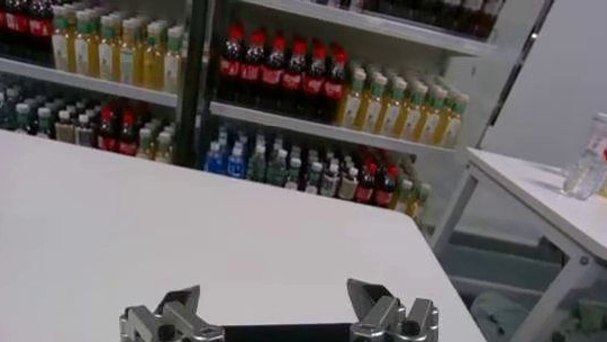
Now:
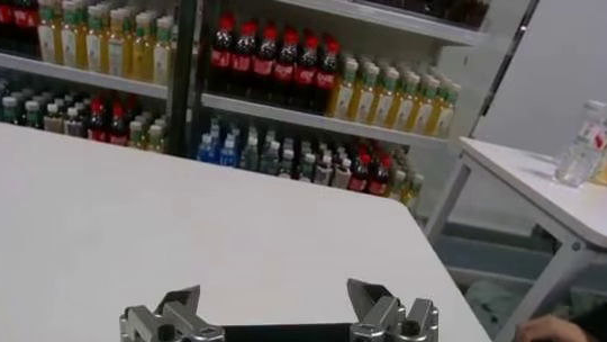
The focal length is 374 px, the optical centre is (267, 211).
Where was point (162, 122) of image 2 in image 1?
[171, 129]
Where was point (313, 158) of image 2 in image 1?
[320, 166]
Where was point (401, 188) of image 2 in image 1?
[408, 197]
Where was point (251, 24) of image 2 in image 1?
[260, 34]
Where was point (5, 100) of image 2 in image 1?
[18, 107]
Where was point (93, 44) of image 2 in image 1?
[106, 53]
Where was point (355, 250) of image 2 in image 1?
[361, 263]
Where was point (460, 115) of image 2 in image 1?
[467, 125]
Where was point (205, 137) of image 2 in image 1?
[213, 145]
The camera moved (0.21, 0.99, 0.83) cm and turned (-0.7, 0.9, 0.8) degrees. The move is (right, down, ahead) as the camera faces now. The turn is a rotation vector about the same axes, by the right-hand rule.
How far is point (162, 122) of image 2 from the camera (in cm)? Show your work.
Same point in image 1: (171, 129)
Lens distortion: small
With the camera's turn undone = (171, 129) rotated by (0.7, -0.9, -0.8) degrees = (163, 125)
Shift in y = 125 - 122 = 3 px, too small to triangulate
Estimated depth: about 136.7 cm
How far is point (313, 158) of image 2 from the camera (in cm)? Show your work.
Same point in image 1: (320, 166)
Lens distortion: small
With the camera's turn undone = (320, 166) rotated by (0.7, -0.9, -0.8) degrees = (313, 161)
Shift in y = 161 - 158 = 3 px, too small to triangulate
Estimated depth: about 135.9 cm
